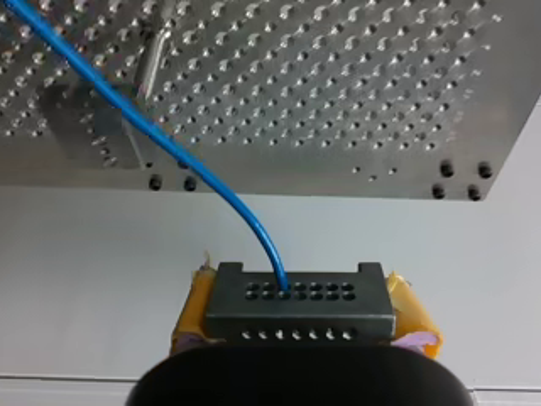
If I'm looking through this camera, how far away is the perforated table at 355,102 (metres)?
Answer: 0.358 m.
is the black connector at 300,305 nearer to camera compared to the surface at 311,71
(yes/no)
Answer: Yes.
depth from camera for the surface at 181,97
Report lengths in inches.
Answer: 14.3 in.
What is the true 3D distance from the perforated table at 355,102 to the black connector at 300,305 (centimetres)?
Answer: 26.2 cm.
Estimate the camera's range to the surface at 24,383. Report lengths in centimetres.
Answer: 74.4 cm.
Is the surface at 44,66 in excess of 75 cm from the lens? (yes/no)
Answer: No.
